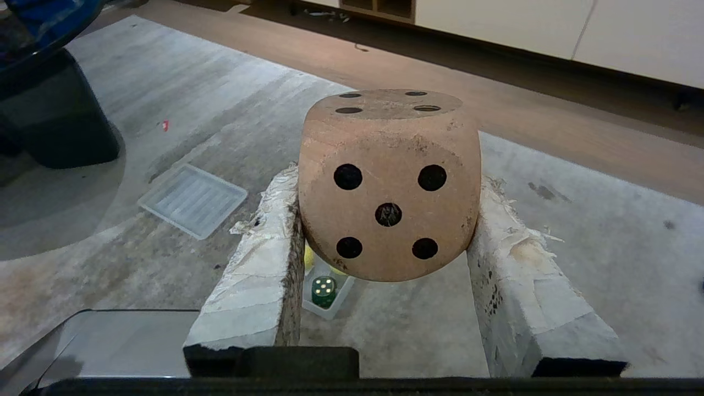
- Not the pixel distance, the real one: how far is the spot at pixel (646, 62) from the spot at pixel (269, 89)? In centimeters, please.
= 127.3
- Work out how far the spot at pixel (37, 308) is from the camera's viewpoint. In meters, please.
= 0.818
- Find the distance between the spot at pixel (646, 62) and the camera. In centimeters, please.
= 107.8
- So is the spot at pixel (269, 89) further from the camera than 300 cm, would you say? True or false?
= false
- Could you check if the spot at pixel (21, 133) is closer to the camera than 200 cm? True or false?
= true
